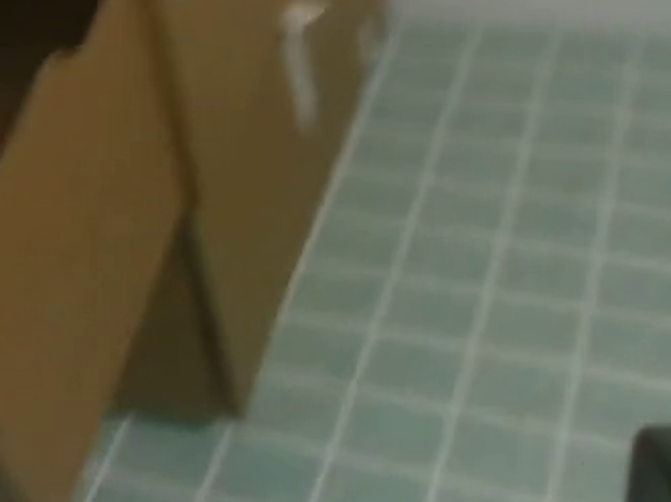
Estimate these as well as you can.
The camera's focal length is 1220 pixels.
### Identify whichever of pixel (185, 442) and pixel (489, 183) lies farther from the camera.
pixel (489, 183)

### From this vantage point, how far off is pixel (483, 466) in inches? Number only.
21.2

### How far does pixel (140, 94) lie from the point of view of this shot in inches? Number only.
17.0

### Distance from camera to pixel (532, 47) minus distance to pixel (228, 122): what is it in inches? Number only.
10.2

